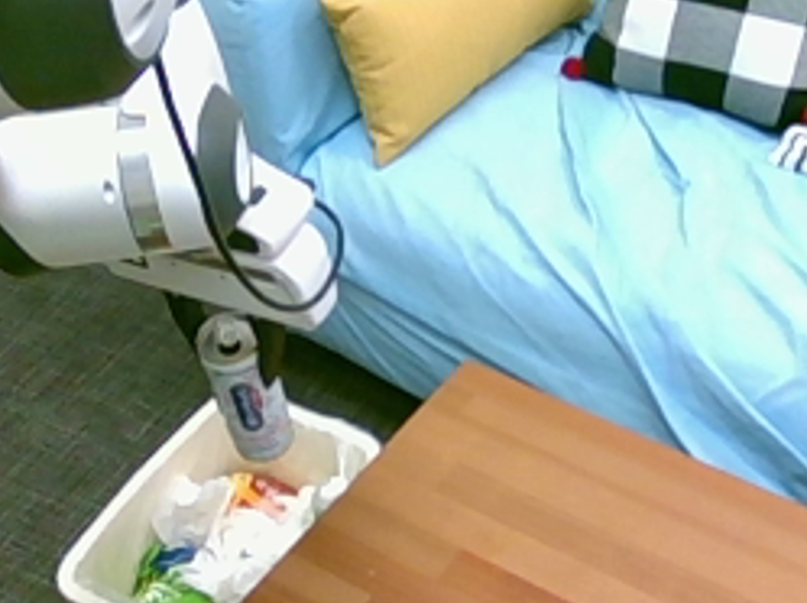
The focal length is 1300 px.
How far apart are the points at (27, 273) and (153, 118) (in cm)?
13.0
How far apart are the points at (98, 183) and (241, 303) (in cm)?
21.8
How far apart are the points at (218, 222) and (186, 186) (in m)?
0.032
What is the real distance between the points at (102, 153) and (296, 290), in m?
0.195
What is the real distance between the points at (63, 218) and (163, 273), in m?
0.218
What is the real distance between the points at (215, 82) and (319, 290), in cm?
17.8
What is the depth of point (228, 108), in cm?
80.9
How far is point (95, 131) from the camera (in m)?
0.782
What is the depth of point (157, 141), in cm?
77.6
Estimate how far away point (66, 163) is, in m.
0.776
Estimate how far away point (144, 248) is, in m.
0.810
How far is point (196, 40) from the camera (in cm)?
81.9
